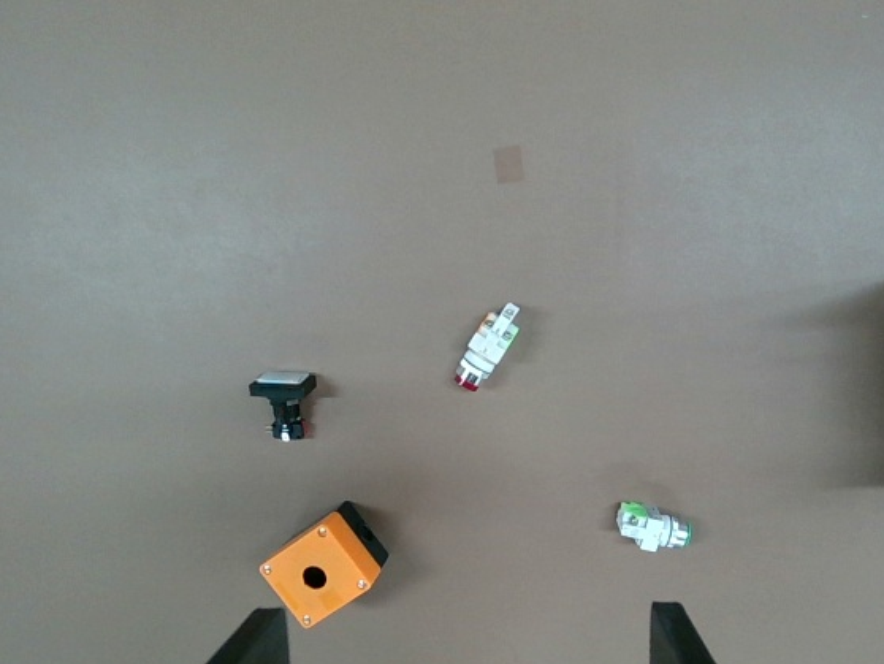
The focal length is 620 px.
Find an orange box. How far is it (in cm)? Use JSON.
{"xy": [328, 566], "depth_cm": 53.5}
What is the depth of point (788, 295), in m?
0.536
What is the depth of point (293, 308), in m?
0.564
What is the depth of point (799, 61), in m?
0.502
